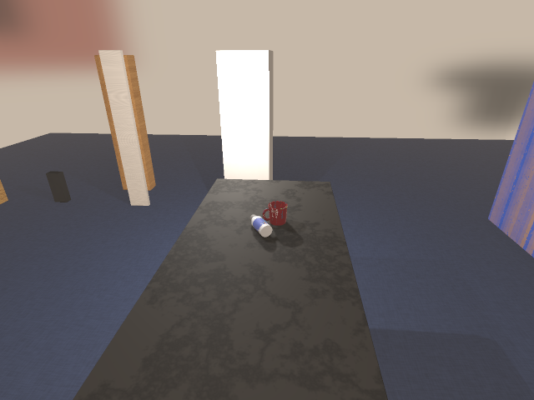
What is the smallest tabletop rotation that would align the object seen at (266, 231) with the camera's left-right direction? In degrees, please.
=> 63 deg
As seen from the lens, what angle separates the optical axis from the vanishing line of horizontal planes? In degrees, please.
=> 25 deg
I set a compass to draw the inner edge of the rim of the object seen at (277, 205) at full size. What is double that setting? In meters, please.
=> 0.070 m
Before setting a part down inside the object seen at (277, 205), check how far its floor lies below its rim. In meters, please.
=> 0.068 m
